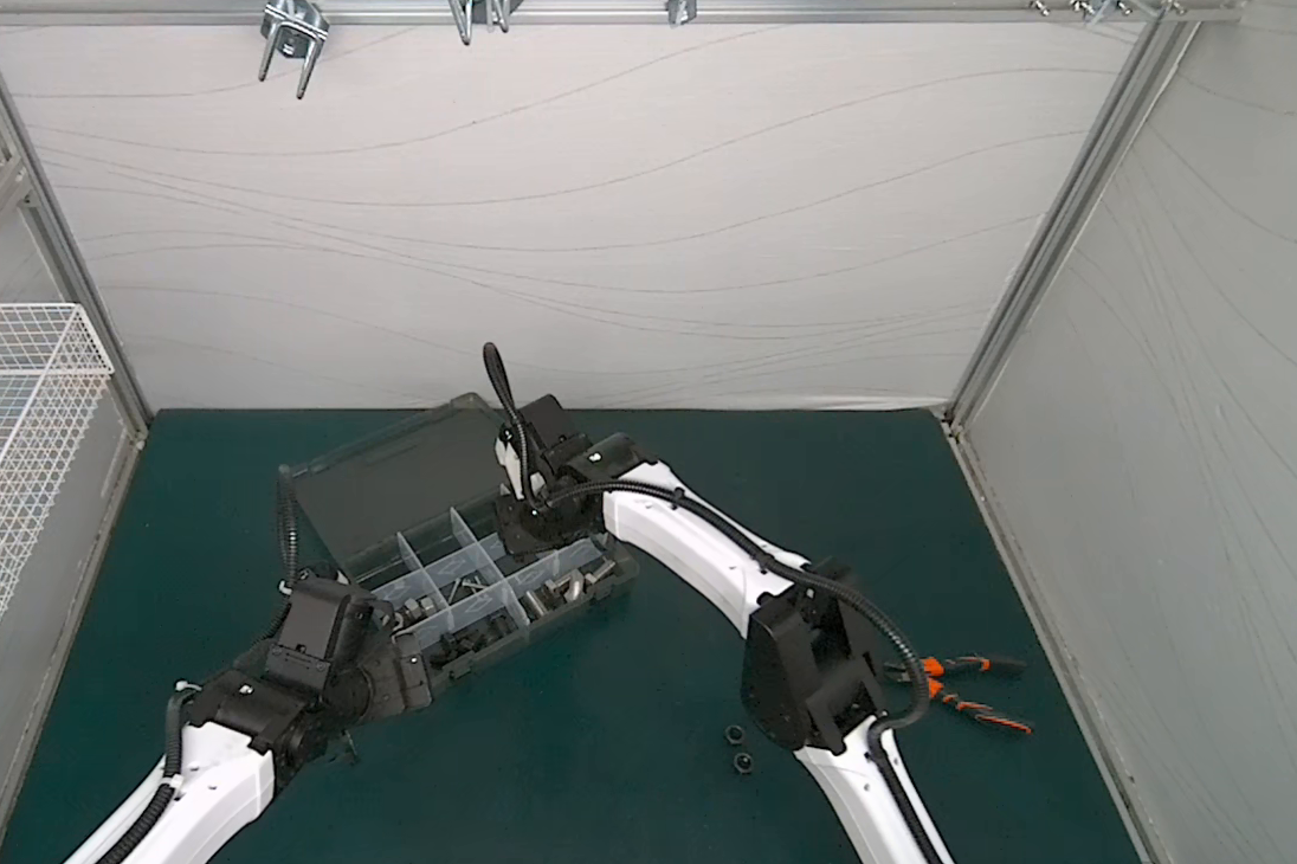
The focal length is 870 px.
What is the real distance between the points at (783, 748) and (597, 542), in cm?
22.7
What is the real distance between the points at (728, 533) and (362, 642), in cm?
29.8
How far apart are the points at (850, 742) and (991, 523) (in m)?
0.656
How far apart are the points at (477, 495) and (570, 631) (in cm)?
21.4
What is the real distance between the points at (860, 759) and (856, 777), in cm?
1.4
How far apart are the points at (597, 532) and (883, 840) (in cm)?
32.5
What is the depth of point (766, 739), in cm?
66.9
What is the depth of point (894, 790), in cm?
64.9
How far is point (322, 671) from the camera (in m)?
0.635
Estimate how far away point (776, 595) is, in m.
0.634
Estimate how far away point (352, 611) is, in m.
0.662
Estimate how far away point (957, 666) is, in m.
0.970
